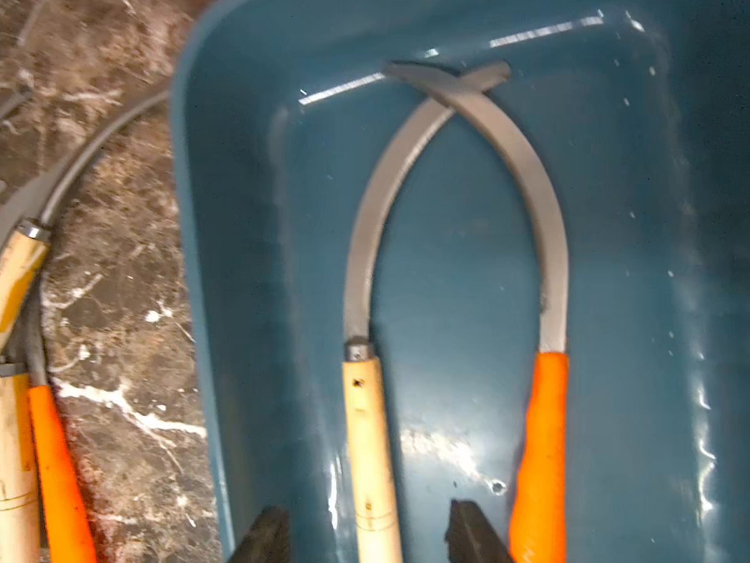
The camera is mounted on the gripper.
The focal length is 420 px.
Prompt: Which sideways nudge to the orange handle located at 539,512 is the risky one with the wooden handle located at 377,519 nearby, left or right from the camera's view?
Response: left

Prompt: Which side of the orange handle located at 539,512, right or left in the image, would need padding to protect it from a sideways knock against the wooden handle located at 377,519?
Response: left

